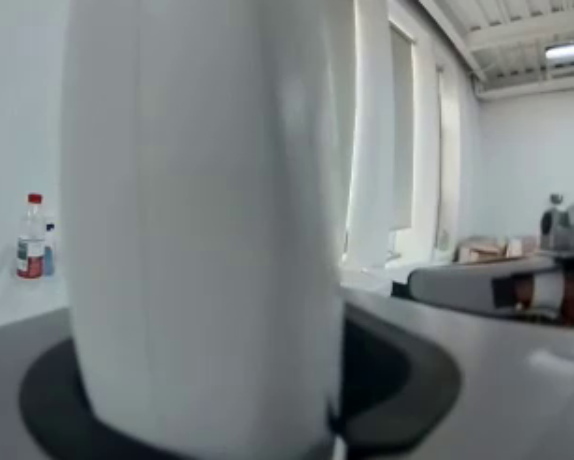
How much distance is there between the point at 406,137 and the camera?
2.386m

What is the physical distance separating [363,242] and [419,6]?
2.253 meters

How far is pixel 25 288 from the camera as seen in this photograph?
47.6 centimetres

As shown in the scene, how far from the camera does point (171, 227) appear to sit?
0.049m

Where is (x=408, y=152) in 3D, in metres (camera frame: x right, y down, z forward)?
(1.108, -0.644, 2.438)

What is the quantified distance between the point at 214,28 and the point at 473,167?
4.259 meters

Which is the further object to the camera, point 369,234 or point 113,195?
point 369,234

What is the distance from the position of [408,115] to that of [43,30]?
2674 millimetres

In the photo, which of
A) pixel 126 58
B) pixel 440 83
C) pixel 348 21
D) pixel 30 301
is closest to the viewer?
pixel 126 58

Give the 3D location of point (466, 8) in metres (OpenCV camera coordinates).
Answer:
(1.974, -2.053, 2.125)

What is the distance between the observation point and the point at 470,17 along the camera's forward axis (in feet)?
7.504

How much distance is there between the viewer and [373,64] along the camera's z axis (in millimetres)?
1664

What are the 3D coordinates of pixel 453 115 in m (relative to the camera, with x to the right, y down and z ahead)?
(1.949, -1.182, 2.897)

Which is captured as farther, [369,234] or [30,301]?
[369,234]

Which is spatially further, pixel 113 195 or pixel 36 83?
pixel 36 83

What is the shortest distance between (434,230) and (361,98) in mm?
1501

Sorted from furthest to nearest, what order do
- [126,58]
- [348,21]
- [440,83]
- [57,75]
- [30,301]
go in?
[440,83], [348,21], [57,75], [30,301], [126,58]

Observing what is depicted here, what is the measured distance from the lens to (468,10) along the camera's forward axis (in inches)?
84.84

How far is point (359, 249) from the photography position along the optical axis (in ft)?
6.224

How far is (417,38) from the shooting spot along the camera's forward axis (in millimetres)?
2318

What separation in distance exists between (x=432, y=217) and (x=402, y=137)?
0.771m

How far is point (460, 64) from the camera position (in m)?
2.960

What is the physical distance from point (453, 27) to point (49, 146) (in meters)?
3.449
